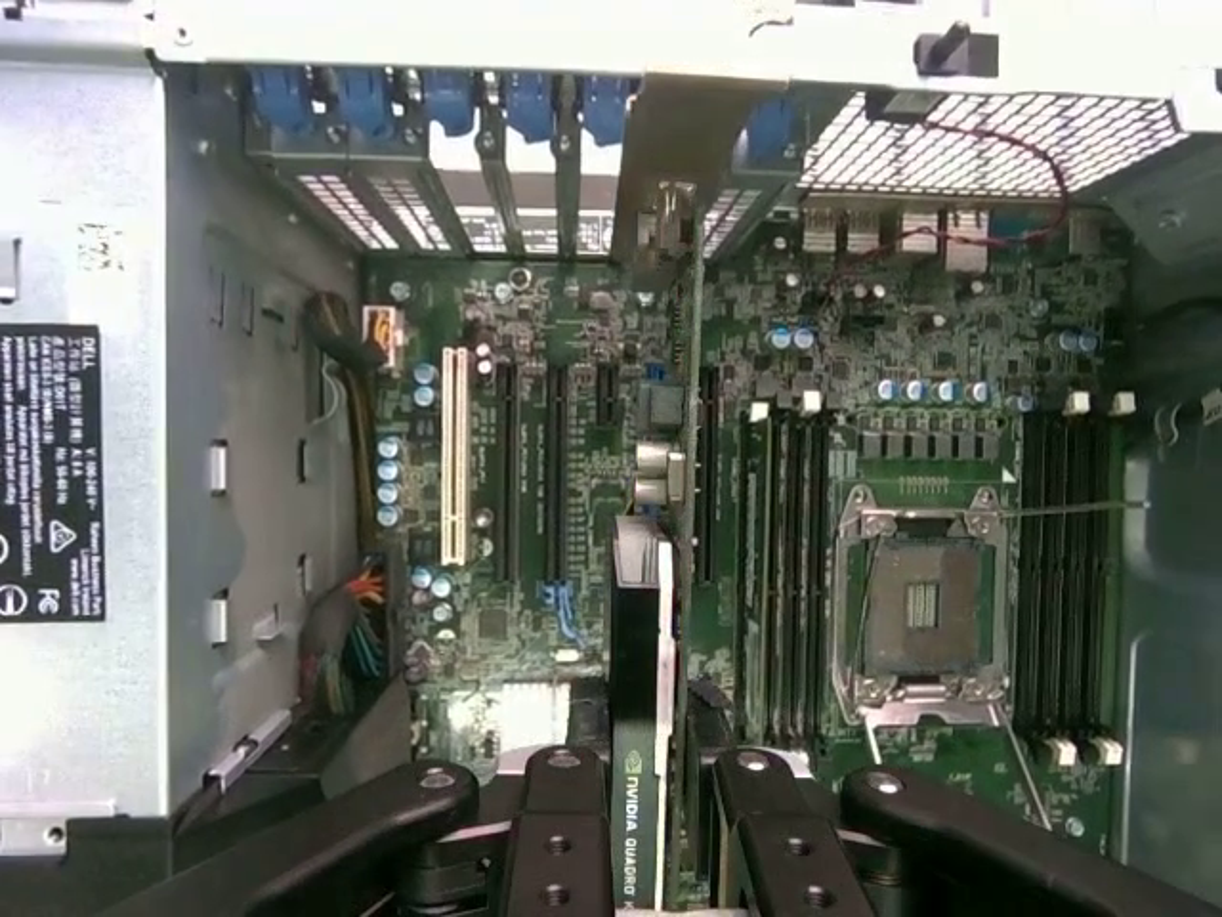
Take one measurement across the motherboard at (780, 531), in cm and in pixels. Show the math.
True size ≈ 31.4 cm
Edges: (379, 523), (1115, 539)
Size in the image = √((1115 - 379)² + (539 - 523)²) = 736 px
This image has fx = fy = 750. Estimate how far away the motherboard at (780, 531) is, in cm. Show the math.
Distance from the camera = focal length · true size / size in the image = 750 · 31.4 / 736 = 32.0 cm
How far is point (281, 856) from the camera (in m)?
0.08
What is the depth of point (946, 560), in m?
0.32
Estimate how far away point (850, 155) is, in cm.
24.5
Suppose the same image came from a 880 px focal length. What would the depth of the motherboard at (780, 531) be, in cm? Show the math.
Distance from the camera = focal length · true size / size in the image = 880 · 31.4 / 736 = 37.5 cm
